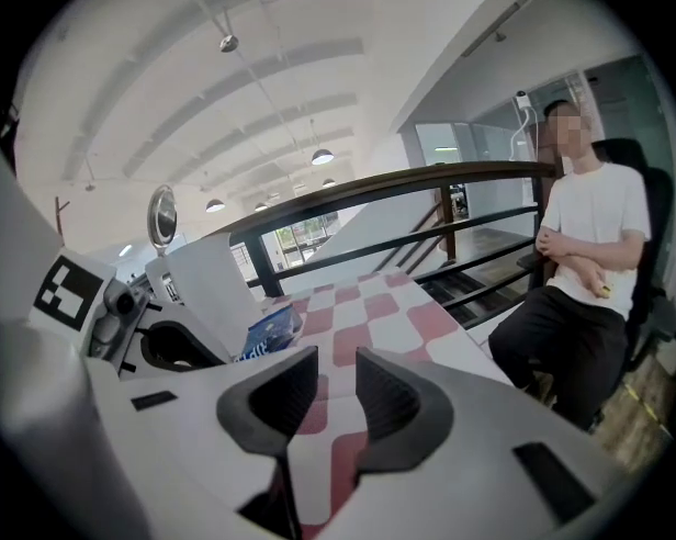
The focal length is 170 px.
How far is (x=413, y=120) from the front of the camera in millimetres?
2279

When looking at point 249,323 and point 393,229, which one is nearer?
point 249,323

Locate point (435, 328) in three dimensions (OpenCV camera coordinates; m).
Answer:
(0.150, 0.092, 0.227)

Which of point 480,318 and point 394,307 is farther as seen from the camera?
point 480,318

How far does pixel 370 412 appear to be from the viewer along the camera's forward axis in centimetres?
8.6

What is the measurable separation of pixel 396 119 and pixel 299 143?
3303 millimetres

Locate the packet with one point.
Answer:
[271, 329]

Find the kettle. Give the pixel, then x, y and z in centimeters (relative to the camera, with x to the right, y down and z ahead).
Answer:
[212,282], at (-23.5, 2.5, 26.6)

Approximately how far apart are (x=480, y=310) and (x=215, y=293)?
1.842 meters

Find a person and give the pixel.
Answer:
[592, 245]

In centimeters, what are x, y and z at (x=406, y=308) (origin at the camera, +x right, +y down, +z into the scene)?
(12.9, 7.4, 29.4)

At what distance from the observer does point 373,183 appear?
48.8cm

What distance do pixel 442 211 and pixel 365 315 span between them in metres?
2.195

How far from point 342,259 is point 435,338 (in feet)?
1.404

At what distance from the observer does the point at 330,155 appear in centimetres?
325.8

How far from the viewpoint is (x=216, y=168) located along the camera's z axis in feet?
12.079

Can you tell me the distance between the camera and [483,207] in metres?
2.799

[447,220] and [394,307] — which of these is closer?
[394,307]

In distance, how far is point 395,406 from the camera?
0.210 ft

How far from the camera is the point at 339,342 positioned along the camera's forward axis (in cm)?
26.4
